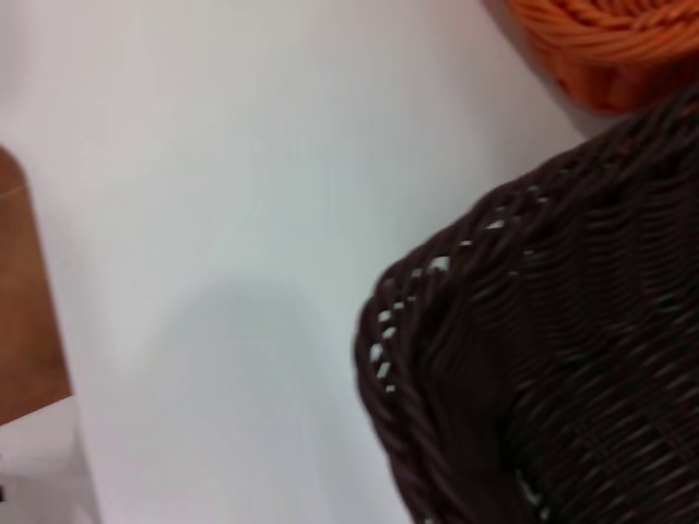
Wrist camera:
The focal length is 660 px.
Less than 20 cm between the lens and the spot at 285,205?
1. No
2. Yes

1.

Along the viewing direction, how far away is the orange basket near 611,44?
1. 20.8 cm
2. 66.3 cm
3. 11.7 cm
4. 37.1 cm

1.

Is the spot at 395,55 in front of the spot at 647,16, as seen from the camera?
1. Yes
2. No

2.

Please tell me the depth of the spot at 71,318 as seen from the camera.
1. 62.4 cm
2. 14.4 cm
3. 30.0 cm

3.

